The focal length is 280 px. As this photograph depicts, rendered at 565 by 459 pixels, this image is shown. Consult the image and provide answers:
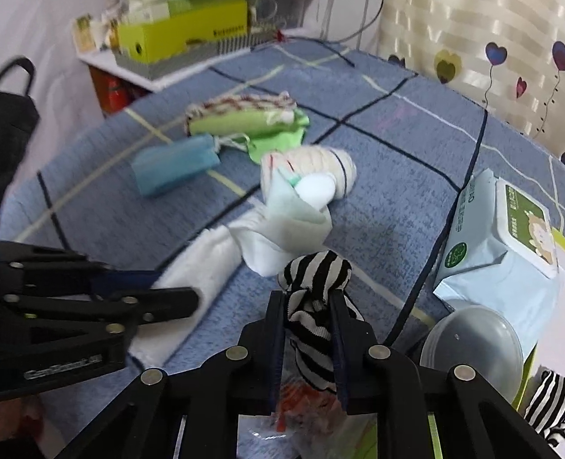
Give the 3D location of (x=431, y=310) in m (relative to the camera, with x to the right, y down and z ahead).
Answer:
(0.112, 0.062, 0.183)

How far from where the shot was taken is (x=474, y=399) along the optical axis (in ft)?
0.16

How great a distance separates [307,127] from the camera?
0.31 metres

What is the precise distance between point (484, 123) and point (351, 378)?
500 mm

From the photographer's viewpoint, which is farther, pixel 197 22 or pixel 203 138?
pixel 197 22

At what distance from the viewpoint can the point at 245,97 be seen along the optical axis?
0.25 meters

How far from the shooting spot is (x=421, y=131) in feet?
1.06

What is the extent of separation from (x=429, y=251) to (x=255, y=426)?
0.19 m

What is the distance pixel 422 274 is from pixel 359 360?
0.15 meters

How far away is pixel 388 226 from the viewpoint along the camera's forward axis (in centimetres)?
22.9

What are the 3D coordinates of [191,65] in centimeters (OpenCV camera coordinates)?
(-17.8, -30.8, 44.2)

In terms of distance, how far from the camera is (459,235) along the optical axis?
194 mm

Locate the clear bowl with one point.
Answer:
(472, 345)

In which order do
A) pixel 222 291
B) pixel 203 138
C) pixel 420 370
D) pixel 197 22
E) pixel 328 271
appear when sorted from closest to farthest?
pixel 420 370
pixel 328 271
pixel 222 291
pixel 203 138
pixel 197 22

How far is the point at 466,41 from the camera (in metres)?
0.36

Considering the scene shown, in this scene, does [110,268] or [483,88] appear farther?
[483,88]

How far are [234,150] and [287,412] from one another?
0.796 feet

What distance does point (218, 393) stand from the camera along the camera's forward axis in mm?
62

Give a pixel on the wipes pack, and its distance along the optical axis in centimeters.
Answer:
(499, 254), 14.0 centimeters

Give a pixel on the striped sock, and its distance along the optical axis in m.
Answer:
(311, 304), 0.115 m
